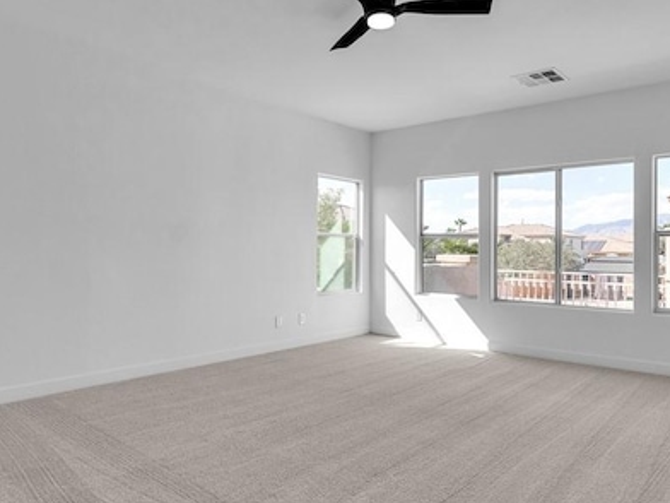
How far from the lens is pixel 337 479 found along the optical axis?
2.65m

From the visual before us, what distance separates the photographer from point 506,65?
14.9 feet

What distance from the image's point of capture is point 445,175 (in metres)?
6.56

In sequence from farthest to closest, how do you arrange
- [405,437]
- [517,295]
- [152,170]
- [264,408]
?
1. [517,295]
2. [152,170]
3. [264,408]
4. [405,437]

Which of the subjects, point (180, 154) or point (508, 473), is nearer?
point (508, 473)

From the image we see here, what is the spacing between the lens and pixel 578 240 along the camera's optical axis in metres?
5.53

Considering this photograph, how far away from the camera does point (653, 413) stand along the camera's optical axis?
363 centimetres

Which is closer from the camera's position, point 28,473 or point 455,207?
point 28,473

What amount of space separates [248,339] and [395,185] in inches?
113

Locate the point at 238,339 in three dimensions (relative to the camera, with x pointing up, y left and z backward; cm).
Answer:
(-96, 103, -569)

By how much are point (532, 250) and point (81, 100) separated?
15.7 ft

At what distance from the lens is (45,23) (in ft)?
13.3

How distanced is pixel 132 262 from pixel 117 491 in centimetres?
263

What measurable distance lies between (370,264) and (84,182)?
386 centimetres

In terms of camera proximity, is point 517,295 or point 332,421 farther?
point 517,295

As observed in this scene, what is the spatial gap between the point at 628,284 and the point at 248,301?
400 cm

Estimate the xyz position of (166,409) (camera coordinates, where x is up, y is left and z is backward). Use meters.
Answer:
(-1.17, 1.23, -3.87)

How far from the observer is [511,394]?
164 inches

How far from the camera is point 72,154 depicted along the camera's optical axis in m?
4.46

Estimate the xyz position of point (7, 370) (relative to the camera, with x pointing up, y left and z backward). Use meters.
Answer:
(-0.90, 2.46, -4.06)

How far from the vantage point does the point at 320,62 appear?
462 cm

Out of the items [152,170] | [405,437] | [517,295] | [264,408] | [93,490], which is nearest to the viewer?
[93,490]

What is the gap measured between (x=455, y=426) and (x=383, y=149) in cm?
458
